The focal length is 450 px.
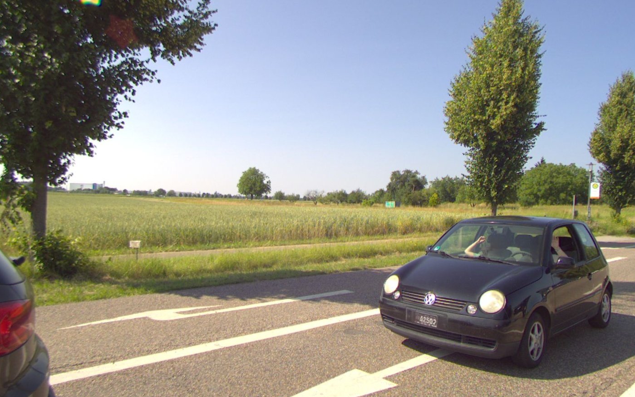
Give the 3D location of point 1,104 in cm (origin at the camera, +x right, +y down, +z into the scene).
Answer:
(-568, -162, 788)

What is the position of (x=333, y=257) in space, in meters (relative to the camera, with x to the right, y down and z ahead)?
(0.49, 1.81, 14.31)

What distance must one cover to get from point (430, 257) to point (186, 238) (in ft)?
42.2

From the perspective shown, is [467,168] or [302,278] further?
[467,168]

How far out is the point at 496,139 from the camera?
20709mm

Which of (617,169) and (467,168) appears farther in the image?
(617,169)

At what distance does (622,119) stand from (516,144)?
1880cm

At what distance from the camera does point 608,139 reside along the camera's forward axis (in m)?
35.0

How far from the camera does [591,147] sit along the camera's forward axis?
121 ft

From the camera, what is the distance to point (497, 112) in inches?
794

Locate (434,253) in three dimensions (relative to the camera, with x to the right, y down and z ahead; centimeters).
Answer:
(139, 64, 546)

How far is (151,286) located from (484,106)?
17.2 meters

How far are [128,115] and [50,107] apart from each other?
209 centimetres

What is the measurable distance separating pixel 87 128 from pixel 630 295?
34.1ft

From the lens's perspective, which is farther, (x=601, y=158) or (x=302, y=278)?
(x=601, y=158)

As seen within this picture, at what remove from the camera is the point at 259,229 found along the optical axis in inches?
743

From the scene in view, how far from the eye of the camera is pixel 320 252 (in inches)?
550

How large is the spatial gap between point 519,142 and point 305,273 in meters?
14.3

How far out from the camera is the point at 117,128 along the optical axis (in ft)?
29.5

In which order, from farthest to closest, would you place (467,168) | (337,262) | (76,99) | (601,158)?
(601,158), (467,168), (337,262), (76,99)

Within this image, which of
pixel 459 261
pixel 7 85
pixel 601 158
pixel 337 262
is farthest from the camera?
pixel 601 158

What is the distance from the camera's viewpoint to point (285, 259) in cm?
1276

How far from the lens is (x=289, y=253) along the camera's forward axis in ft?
43.4
